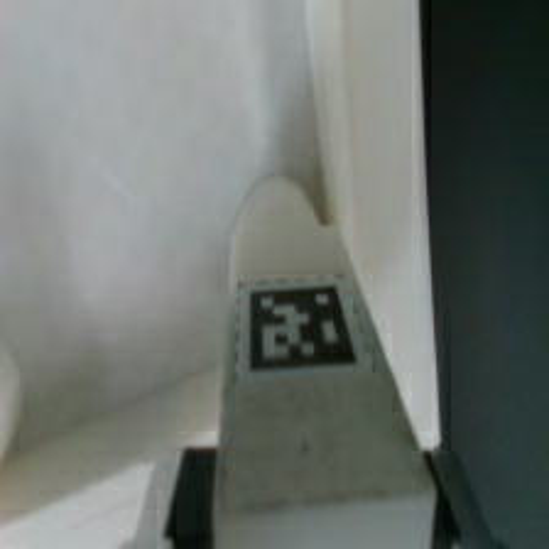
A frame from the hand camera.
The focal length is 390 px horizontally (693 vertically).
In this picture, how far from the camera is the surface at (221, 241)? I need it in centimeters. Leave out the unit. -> 14
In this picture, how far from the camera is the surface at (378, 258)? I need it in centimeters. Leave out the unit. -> 12
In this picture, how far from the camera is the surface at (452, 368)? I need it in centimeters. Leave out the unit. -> 17
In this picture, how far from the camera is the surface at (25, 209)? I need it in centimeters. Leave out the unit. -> 13
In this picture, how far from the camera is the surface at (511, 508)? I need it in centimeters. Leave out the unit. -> 18
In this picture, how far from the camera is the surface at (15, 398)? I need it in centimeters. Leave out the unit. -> 14
